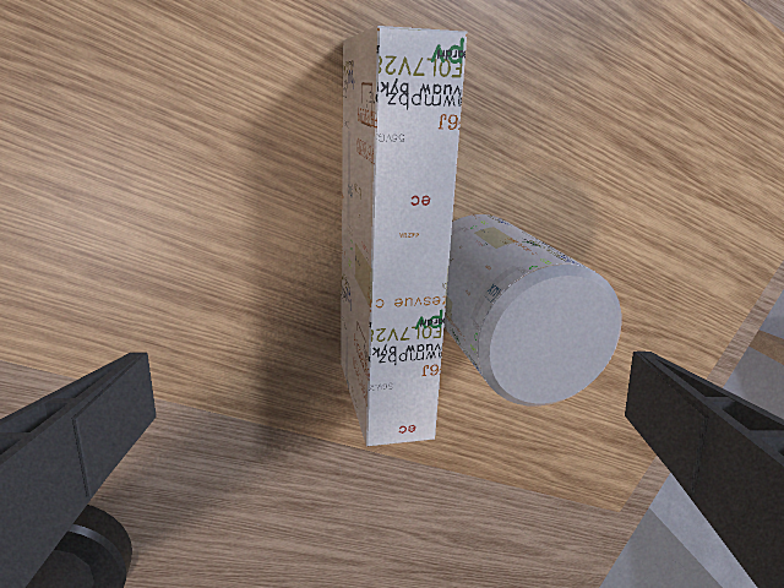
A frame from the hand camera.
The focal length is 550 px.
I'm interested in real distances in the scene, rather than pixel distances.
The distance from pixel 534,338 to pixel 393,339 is 6.5 cm.
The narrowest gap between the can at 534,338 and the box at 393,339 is 1.2 cm.
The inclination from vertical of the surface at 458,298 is 0 deg.
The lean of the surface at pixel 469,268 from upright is 0 deg.
